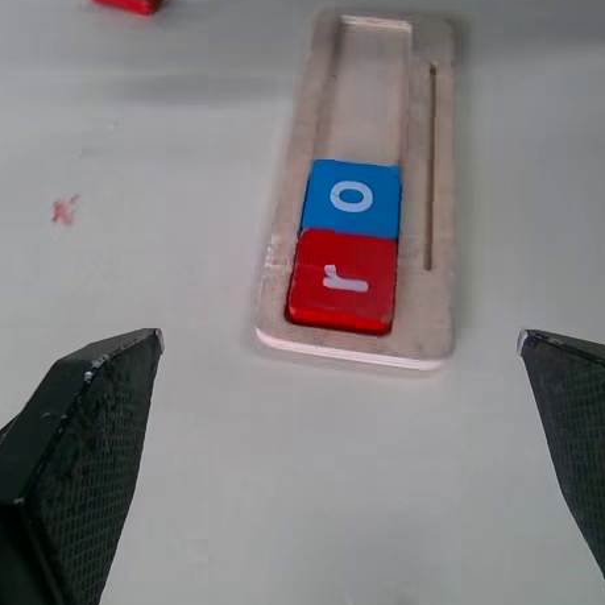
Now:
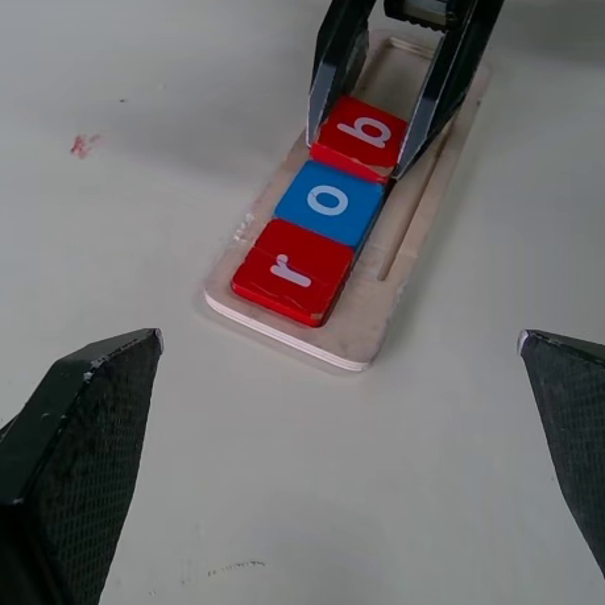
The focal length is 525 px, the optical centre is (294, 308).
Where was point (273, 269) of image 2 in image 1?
[325, 282]
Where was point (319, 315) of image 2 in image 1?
[389, 317]
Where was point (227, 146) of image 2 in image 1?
[221, 168]
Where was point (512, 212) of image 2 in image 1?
[522, 167]
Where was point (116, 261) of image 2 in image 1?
[149, 321]
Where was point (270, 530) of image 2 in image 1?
[412, 562]
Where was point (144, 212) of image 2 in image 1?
[159, 260]
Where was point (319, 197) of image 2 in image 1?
[342, 195]
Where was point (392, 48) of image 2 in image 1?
[346, 27]
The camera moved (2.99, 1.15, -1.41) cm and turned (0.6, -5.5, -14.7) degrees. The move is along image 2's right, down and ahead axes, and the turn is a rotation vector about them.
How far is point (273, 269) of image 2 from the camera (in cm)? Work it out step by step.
In image 1: (325, 282)
Lens distortion: small
With the camera's turn undone = (325, 282) rotated by (-0.6, 5.5, 14.7) degrees = (380, 302)
Shift in x = 380 - 273 = 107 px
Pixels from centre = 380 - 294 = 86 px
Depth = (focal length * move right - pixels from centre * move ahead) / shift = (525 * 2.99 - 86 * (-1.41)) / 107 = (1569.75 - (-121.26)) / 107 = 1691.01 / 107 = 15.8 cm
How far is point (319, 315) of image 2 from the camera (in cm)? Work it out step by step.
In image 1: (389, 317)
Lens distortion: small
With the camera's turn undone = (389, 317) rotated by (-0.6, 5.5, 14.7) degrees = (435, 354)
Shift in x = 435 - 319 = 116 px
Pixels from centre = 435 - 294 = 141 px
Depth = (focal length * move right - pixels from centre * move ahead) / shift = (525 * 2.99 - 141 * (-1.41)) / 116 = (1569.75 - (-198.81)) / 116 = 1768.56 / 116 = 15.2 cm
